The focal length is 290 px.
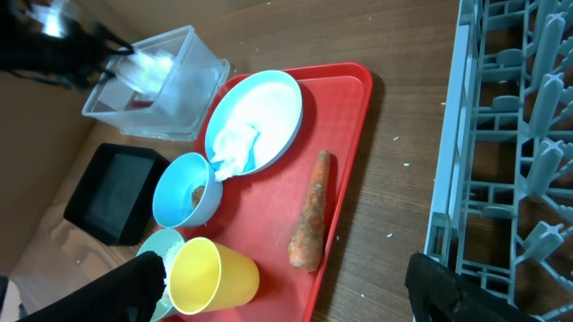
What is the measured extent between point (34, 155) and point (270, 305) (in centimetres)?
79.3

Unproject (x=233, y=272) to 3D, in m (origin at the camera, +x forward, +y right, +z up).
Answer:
(0.302, -0.052, -0.117)

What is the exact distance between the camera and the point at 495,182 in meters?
0.264

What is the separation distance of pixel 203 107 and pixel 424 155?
40.2 cm

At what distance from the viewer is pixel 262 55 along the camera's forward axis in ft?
1.779

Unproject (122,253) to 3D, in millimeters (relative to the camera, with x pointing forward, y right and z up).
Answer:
(526, -294, -170)

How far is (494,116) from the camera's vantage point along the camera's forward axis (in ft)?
0.894

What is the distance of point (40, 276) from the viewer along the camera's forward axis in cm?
65.8

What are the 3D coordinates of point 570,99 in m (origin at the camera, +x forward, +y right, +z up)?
(0.244, 0.243, 0.051)

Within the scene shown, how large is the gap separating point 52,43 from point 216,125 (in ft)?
0.859

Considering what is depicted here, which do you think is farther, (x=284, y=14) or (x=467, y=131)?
(x=284, y=14)

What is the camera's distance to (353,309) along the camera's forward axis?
28.6cm

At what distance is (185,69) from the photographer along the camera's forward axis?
20.18 inches

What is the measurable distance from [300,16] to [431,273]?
1.776 feet

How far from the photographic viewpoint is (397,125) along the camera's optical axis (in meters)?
0.341

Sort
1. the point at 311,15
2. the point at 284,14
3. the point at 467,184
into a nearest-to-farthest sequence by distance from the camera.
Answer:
the point at 467,184 < the point at 311,15 < the point at 284,14

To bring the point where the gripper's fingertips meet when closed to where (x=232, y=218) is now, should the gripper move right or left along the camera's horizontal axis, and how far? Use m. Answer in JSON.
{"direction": "left", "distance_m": 0.073}

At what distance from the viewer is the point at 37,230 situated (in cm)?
77.0

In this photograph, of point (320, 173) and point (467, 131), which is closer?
point (467, 131)

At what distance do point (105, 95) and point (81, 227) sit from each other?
307 millimetres

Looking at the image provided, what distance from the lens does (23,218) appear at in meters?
0.763

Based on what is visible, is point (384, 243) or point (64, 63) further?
point (64, 63)

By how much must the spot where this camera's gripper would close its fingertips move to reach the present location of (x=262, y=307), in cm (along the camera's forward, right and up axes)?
(24.0, -2.4, -13.5)

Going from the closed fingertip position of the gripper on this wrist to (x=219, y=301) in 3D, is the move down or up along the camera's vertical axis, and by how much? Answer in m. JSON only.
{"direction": "down", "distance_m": 0.107}

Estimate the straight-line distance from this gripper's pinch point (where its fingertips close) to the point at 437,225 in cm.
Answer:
15.3

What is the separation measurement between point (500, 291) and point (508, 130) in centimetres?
14.5

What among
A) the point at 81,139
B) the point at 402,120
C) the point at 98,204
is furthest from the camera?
the point at 81,139
